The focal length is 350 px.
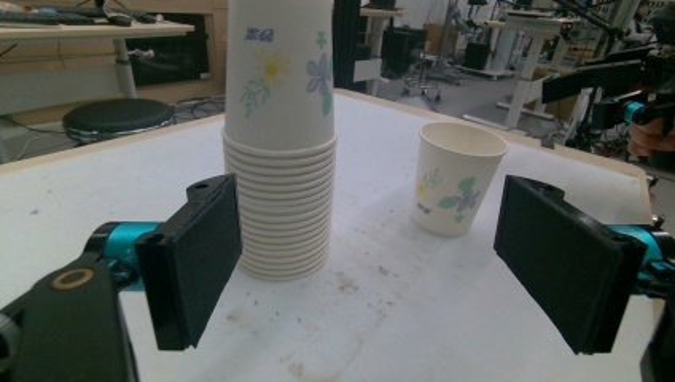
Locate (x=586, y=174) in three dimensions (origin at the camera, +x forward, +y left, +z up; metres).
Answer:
(0.445, -0.323, 0.021)

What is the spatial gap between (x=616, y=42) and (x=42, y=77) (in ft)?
7.697

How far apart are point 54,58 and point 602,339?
2.155 meters

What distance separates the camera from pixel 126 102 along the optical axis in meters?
1.187

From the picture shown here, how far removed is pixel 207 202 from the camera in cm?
8.4

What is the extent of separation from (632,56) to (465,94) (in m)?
3.474

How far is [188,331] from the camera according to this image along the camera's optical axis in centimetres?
7.2

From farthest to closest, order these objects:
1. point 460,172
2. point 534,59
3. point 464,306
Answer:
1. point 534,59
2. point 460,172
3. point 464,306

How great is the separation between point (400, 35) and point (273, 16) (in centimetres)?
404.2

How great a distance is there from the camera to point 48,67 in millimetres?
1554

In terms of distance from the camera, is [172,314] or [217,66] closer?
[172,314]

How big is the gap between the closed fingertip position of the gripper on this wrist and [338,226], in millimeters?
185

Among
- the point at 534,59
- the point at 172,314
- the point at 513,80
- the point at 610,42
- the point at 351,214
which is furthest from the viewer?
the point at 513,80

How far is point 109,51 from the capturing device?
1.729m

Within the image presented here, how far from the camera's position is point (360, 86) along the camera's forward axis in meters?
3.005

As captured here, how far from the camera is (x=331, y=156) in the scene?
0.712 feet

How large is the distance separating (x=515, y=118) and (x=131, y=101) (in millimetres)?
2404

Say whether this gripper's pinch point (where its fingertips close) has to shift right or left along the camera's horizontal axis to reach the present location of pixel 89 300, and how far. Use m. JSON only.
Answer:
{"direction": "left", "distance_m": 0.051}

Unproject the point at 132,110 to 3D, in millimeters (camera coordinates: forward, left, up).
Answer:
(1121, 668, 261)

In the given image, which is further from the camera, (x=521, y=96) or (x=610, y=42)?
(x=521, y=96)

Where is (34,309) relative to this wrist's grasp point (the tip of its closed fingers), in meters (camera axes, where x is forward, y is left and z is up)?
(-0.059, 0.058, -0.012)

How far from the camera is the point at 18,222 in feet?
0.876

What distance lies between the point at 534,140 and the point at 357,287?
0.502m

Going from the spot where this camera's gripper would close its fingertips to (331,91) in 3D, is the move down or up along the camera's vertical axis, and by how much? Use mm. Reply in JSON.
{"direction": "up", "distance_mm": 65}

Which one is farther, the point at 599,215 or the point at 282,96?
the point at 599,215

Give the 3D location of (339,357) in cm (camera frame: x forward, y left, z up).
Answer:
(19.0, -0.1, -9.2)

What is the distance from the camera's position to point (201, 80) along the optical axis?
2674 mm
